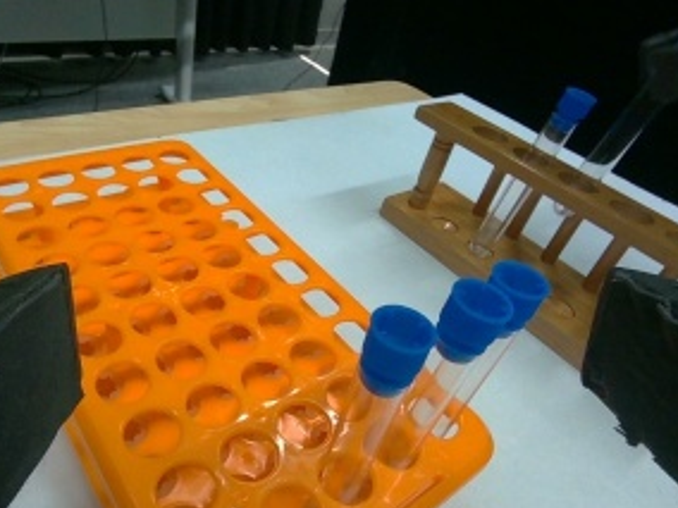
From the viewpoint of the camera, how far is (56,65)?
192.2 centimetres

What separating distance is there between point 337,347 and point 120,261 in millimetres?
102

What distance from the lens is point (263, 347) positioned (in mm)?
199

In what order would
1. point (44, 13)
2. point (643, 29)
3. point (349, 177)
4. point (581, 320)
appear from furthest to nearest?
1. point (44, 13)
2. point (643, 29)
3. point (349, 177)
4. point (581, 320)

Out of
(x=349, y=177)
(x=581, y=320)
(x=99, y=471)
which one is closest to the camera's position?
(x=99, y=471)

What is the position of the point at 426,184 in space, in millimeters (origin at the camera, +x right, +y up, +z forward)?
(59, 48, 369)

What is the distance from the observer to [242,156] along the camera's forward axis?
0.414 meters

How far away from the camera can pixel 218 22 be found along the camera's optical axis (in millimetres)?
2266

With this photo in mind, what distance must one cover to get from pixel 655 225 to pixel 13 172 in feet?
1.071

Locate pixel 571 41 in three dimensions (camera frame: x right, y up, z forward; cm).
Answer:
(45.8, 42.2, 109.2)

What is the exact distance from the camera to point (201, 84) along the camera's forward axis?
6.893 ft

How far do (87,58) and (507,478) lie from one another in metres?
2.290

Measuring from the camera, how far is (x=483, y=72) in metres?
1.285

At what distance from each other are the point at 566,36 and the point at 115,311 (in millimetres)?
1145

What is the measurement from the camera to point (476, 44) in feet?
4.227

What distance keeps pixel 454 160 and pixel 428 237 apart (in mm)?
161

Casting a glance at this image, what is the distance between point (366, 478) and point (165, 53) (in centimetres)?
240.8

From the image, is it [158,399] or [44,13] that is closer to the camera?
[158,399]

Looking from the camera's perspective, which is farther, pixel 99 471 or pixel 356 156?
pixel 356 156

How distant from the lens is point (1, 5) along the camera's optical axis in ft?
4.433

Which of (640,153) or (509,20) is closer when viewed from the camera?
(640,153)

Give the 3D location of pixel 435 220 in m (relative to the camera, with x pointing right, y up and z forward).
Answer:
(0.067, 0.023, 0.377)

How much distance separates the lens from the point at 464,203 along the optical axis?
0.404m
